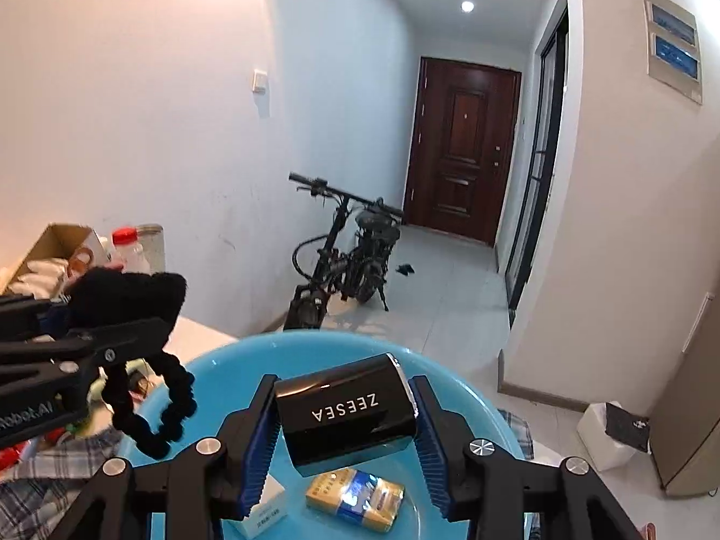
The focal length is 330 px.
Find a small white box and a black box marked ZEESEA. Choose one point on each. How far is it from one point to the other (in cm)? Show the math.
Small white box: pixel (267, 514), depth ≈ 22.9 cm
Black box marked ZEESEA: pixel (348, 414), depth ≈ 9.3 cm
Difference in the image plane ≈ 16.1 cm
Depth difference = 22.9 - 9.3 = 13.6 cm
Total distance = √(difference in the image plane² + depth difference²) = √(16.1² + 13.6²) = 21.1 cm
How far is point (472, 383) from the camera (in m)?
1.562
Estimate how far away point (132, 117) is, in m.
0.684
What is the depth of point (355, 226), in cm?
233.4
